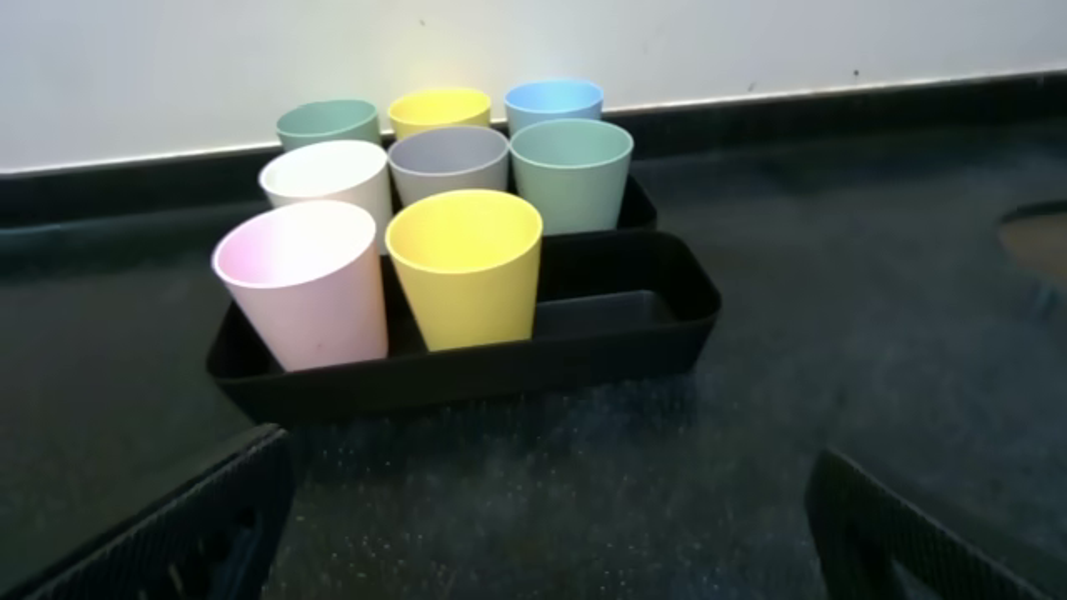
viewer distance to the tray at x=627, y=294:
34.3 cm
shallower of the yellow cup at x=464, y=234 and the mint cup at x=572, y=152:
the yellow cup
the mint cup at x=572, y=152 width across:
6.6 cm
